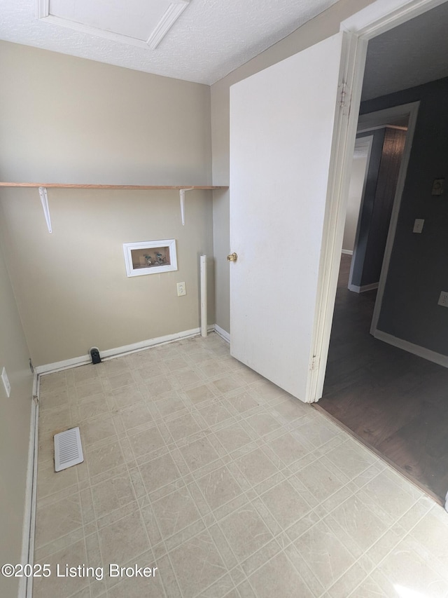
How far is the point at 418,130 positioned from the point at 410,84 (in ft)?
1.12

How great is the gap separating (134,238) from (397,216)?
2.31 m

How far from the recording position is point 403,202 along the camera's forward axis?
2420 mm

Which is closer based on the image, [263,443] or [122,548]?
[122,548]

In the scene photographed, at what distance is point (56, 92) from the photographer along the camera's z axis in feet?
5.76

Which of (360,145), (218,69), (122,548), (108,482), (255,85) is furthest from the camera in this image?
(360,145)

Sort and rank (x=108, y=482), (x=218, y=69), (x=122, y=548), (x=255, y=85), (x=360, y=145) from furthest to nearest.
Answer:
(x=360, y=145) → (x=218, y=69) → (x=255, y=85) → (x=108, y=482) → (x=122, y=548)

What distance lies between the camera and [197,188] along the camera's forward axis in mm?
2070

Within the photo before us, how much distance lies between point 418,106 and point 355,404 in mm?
2374

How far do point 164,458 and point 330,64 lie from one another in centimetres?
209

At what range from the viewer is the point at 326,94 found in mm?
1303

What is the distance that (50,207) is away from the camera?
6.22 feet

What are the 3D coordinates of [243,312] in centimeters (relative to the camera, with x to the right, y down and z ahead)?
(15, 10, 215)

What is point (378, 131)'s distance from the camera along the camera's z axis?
3449 mm

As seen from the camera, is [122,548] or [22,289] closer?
[122,548]

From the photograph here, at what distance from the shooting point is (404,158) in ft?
7.81

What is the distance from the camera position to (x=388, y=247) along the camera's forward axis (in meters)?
2.57

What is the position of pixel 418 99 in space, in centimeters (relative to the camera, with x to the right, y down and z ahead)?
(156, -160, 221)

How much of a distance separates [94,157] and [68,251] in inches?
27.3

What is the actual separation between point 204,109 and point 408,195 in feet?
6.21

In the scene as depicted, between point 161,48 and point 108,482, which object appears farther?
point 161,48

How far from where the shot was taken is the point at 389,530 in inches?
44.5

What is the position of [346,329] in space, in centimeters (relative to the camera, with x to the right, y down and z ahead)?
(130, 32, 291)
